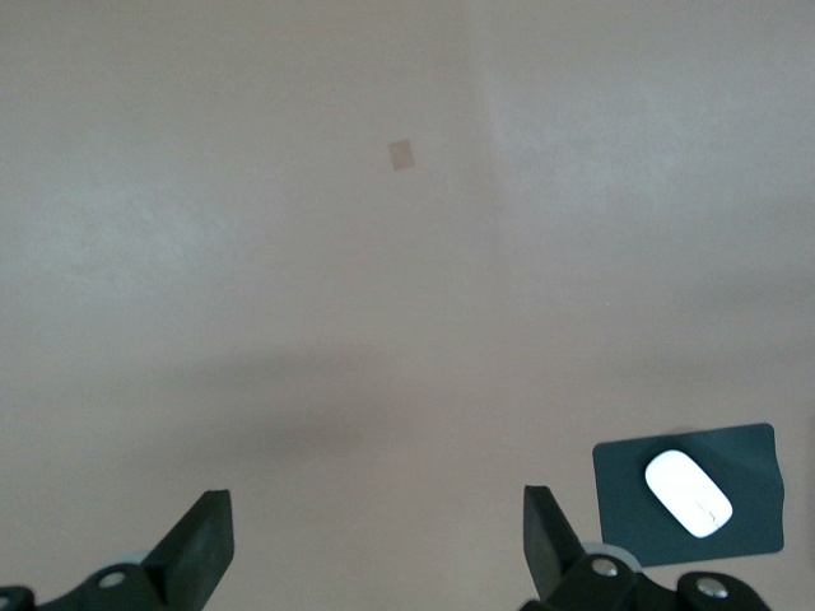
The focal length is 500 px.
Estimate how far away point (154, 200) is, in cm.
55.4
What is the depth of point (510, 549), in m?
0.58
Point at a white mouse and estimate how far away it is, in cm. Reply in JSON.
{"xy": [678, 480], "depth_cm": 54.6}
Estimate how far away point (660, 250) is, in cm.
53.7
